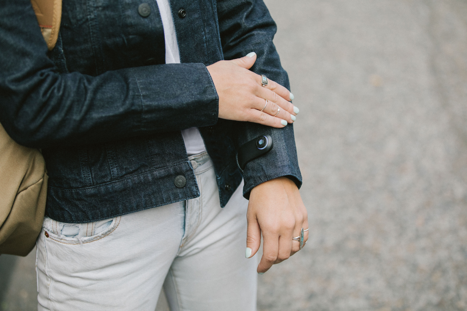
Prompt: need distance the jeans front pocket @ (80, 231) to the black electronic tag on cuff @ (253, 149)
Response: Roughly 0.306 m

